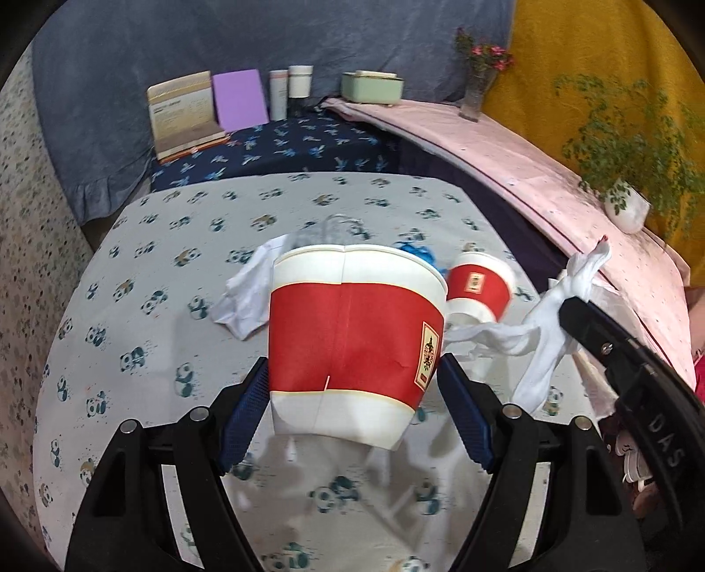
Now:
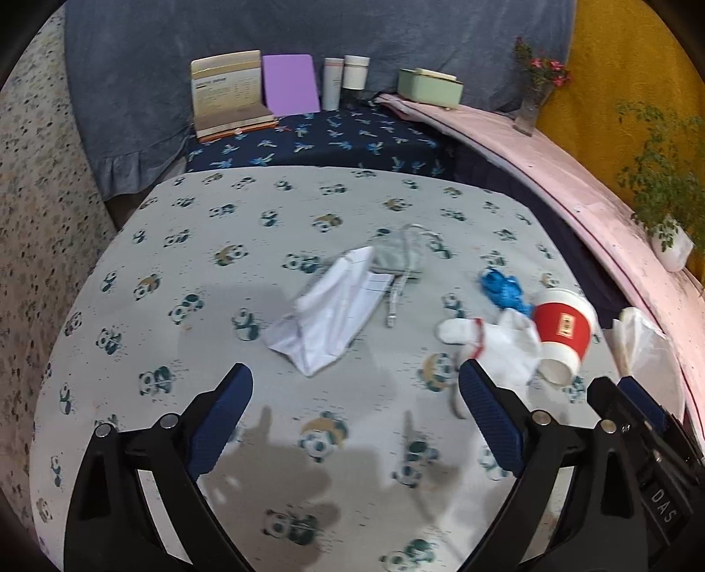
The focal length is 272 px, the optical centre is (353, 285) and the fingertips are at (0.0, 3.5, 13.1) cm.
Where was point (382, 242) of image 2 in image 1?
[304, 232]
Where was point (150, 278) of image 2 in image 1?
[125, 283]
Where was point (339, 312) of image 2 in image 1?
[263, 287]
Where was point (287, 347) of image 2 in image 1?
[227, 319]
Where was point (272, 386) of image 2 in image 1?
[217, 351]
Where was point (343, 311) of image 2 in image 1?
[265, 286]
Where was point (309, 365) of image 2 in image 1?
[242, 331]
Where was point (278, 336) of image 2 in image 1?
[221, 313]
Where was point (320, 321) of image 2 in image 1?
[249, 296]
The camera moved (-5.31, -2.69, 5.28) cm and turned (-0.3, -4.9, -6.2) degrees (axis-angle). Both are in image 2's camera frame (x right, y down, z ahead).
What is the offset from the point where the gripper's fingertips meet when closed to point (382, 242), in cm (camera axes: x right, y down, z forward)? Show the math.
Same point in image 1: (304, 232)
Lens distortion: small
With the camera's turn undone = (304, 232) rotated by (0.3, 4.9, 6.2) degrees = (334, 227)
Disparity in x = 334 - 382 = -48 px
Pixels from centre = 334 - 353 = -19 px
Depth = (focal length × move right - pixels from centre × move ahead) / disparity = (272 × (-5.31) - (-19) × 5.28) / (-48) = (-1444.32 - (-100.32)) / (-48) = -1344 / (-48) = 28.0 cm
Right of the camera = (x - centre x) × depth / focal length = (382 - 353) × 28.0 / 272 = 3.0 cm
Down from the camera = (y - centre y) × depth / focal length = (242 - 285) × 28.0 / 272 = -4.4 cm
From the fingertips = (right, down, depth) - fingertips = (3.0, -4.4, 28.0) - (0.0, 3.5, 13.1) = (3.0, -7.9, 14.9) cm
Between the fingers? no
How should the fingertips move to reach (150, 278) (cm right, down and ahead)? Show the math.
Same point in image 1: (125, 283)
Lens distortion: too large to triangulate
Estimated depth ≈ 23.2 cm
Right of the camera ≈ -21.8 cm
Down from the camera ≈ -0.7 cm
From the fingertips = (right, down, depth) - fingertips = (-21.8, -0.7, 23.2) - (0.0, 3.5, 13.1) = (-21.8, -4.2, 10.1) cm
Between the fingers? no
